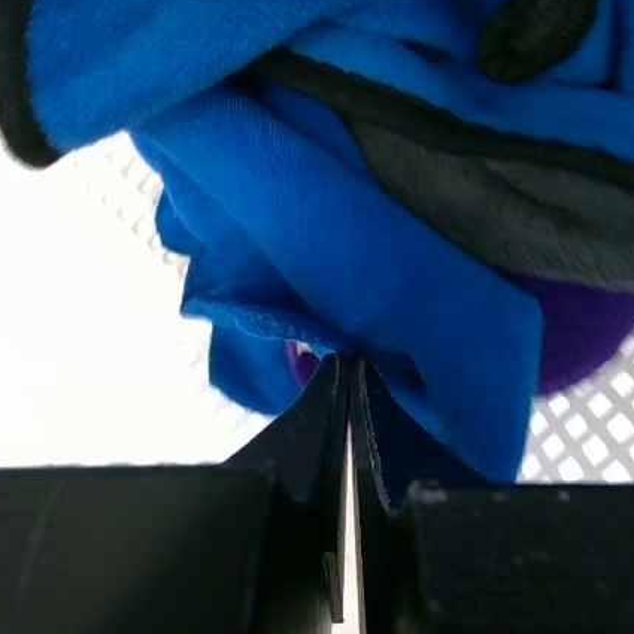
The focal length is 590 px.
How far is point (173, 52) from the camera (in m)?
0.12
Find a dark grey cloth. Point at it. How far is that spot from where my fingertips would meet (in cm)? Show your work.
Where the fingertips would meet: pixel (349, 369), depth ≈ 14.9 cm
Dark grey cloth: pixel (549, 223), depth ≈ 13.2 cm
Forward = object depth - fingertip depth = 13.2 - 14.9 = -1.7 cm
Right of the fingertips ≈ 4.5 cm
Down from the fingertips ≈ -3.5 cm
Straight-line distance = sqrt(forward^2 + right^2 + down^2) = sqrt((-1.7)^2 + 4.5^2 + (-3.5)^2) = 5.9 cm
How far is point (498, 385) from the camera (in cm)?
14.2
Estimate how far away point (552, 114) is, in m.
0.13
